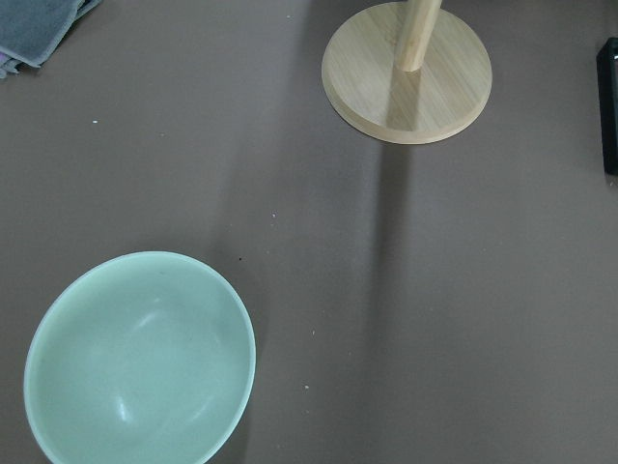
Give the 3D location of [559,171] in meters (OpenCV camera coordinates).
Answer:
(0.205, -0.049, 0.367)

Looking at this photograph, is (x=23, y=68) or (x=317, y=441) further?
(x=23, y=68)

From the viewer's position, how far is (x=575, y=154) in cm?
37.3

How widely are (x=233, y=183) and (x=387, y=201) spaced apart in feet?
0.415

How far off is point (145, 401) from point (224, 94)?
25.8 cm

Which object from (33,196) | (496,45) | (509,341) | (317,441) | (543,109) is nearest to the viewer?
(317,441)

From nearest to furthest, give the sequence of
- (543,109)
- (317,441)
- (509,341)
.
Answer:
(317,441), (509,341), (543,109)

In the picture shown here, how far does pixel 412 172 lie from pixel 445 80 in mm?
90

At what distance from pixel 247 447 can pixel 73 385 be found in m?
0.119

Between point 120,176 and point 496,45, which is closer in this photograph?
point 120,176

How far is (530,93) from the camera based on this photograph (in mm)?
396

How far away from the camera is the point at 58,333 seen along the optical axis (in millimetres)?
277

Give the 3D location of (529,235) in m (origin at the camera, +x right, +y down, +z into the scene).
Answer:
(0.171, 0.004, 0.347)

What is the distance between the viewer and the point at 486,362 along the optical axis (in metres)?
0.313

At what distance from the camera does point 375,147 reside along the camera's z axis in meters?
0.377

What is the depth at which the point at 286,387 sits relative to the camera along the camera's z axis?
0.309 m

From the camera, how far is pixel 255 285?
13.19 inches

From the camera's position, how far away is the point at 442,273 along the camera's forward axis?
1.105ft

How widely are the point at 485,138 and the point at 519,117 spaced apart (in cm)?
3.9

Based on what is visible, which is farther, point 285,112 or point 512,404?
point 285,112

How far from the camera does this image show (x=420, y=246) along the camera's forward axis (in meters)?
0.345

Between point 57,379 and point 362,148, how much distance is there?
0.277 m

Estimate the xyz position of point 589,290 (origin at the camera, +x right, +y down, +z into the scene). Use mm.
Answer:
(207, 44, 331)
